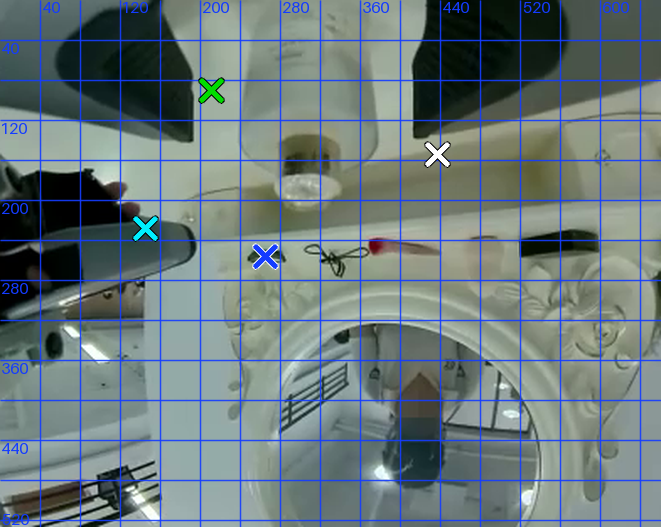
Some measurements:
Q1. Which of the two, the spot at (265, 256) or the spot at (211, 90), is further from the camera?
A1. The spot at (265, 256) is more distant.

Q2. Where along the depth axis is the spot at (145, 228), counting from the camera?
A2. Its depth is about 0.112 metres.

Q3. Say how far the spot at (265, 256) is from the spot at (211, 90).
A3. I'd say 0.222 metres.

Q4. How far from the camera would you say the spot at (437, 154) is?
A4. Close to 0.252 metres.

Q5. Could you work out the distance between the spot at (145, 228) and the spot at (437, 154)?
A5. It's about 0.271 metres.

